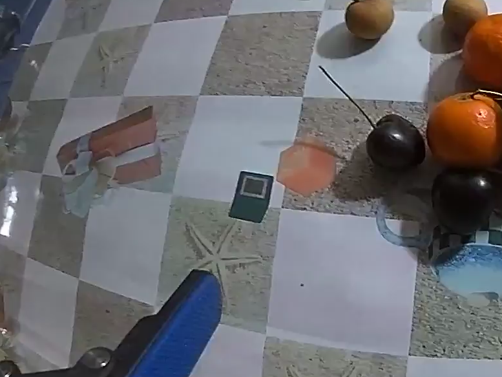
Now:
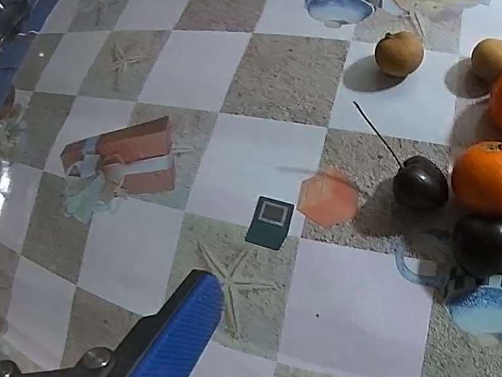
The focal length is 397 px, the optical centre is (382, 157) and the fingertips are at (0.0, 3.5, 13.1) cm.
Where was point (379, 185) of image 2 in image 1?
[356, 148]
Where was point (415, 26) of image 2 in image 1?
out of view
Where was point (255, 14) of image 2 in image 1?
out of view
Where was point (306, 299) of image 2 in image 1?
[291, 269]
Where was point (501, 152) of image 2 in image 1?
[474, 101]
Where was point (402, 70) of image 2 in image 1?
[374, 32]
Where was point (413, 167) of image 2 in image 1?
[386, 126]
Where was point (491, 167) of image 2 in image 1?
[464, 117]
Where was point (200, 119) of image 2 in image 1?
[183, 104]
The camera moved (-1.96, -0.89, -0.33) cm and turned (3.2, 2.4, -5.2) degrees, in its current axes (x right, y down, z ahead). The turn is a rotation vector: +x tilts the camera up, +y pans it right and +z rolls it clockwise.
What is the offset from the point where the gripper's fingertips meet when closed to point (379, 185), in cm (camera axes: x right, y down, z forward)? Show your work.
Same point in image 1: (356, 148)
Lens distortion: small
Corrected for the turn = (356, 148) rotated by (-3.2, -2.4, 5.2) degrees = (339, 167)
Disparity in x = 339 − 379 = -40 px
Pixels from centre = 339 − 382 = -43 px
Depth = (focal length × move right − pixels from centre × move ahead) / disparity = (397 × (-1.96) − (-43) × (-0.33)) / (-40) = (-778.12 − 14.19) / (-40) = -792.31 / (-40) = 19.8 cm
Right of the camera = (x − centre x) × depth / focal length = (379 − 382) × 19.8 / 397 = -0.1 cm
Down from the camera = (y − centre y) × depth / focal length = (185 − 157) × 19.8 / 397 = 1.4 cm
Offset = (right, down, depth) − fingertips = (-0.1, 1.4, 19.8) − (0.0, 3.5, 13.1) = (-0.1, -2.1, 6.7) cm
Would the fingertips close on that exact spot? no
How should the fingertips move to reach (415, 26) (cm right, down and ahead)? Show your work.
Same point in image 1: out of view, so can't triangulate
Depth ≈ 24.2 cm
Right of the camera ≈ 2.1 cm
Down from the camera ≈ -8.3 cm
Offset = (right, down, depth) − fingertips = (2.1, -8.3, 24.2) − (0.0, 3.5, 13.1) = (2.1, -11.8, 11.1) cm
Would the fingertips close on that exact spot? no
